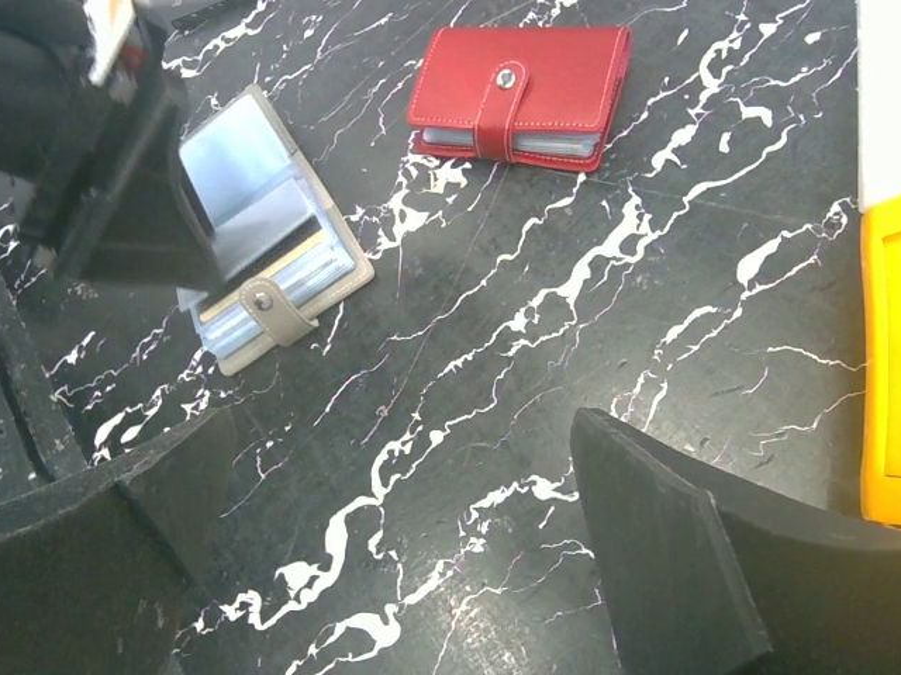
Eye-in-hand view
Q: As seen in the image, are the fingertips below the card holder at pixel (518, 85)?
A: Yes.
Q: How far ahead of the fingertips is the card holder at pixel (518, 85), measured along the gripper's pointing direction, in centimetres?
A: 21.1 cm.
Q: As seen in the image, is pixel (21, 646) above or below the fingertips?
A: Below.
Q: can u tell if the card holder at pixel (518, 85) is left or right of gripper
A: Right.
